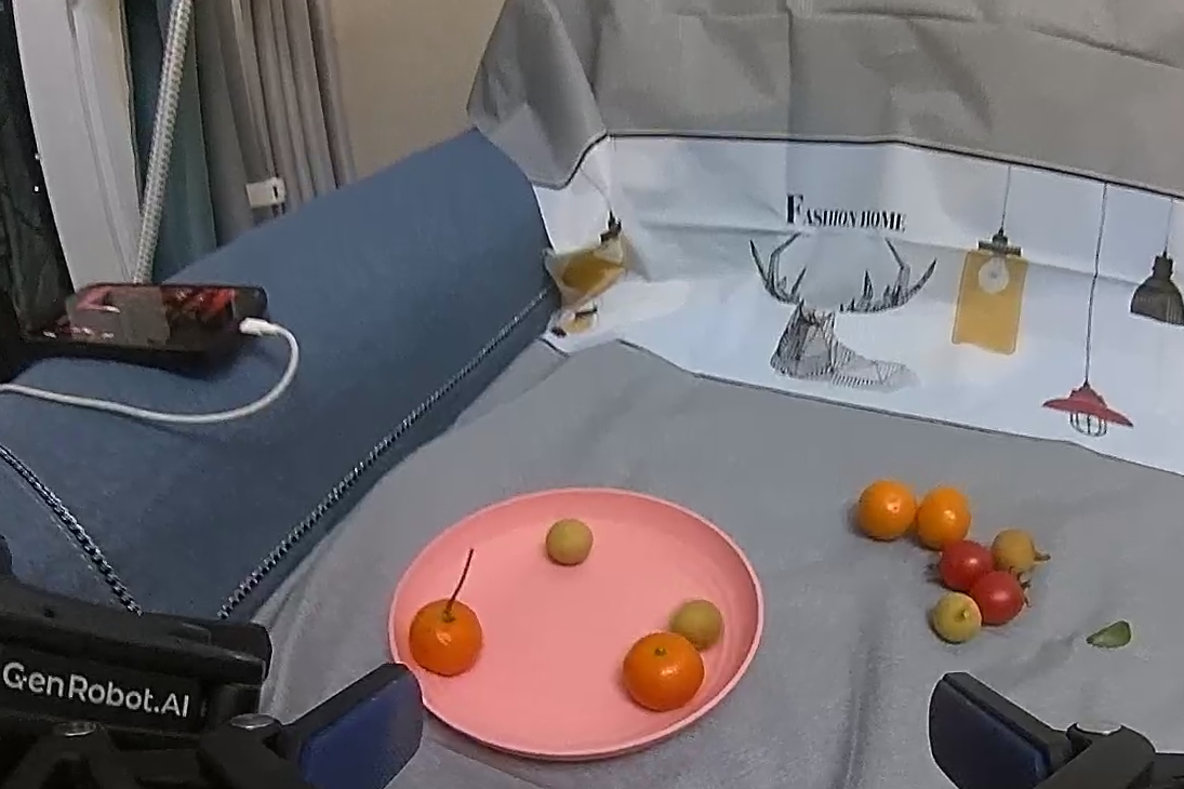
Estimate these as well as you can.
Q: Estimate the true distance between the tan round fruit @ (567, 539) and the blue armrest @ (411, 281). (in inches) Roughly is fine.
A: Somewhere around 9 inches.
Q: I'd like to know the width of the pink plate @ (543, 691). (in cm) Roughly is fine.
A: Just about 20 centimetres.
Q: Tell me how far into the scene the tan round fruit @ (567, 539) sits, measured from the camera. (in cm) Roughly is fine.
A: Somewhere near 47 centimetres.
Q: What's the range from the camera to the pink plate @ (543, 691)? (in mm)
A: 400 millimetres from the camera.
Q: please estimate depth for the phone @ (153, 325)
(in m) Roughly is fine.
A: Maybe 0.39 metres.
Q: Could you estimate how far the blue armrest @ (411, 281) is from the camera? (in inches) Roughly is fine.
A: Its depth is about 22 inches.
